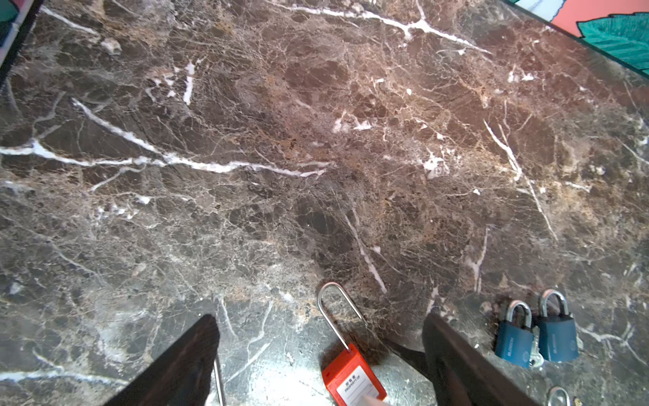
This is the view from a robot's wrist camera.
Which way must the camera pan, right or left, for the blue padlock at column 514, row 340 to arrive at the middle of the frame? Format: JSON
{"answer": "right"}
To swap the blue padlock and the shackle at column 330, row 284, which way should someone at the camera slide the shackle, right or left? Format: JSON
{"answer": "right"}
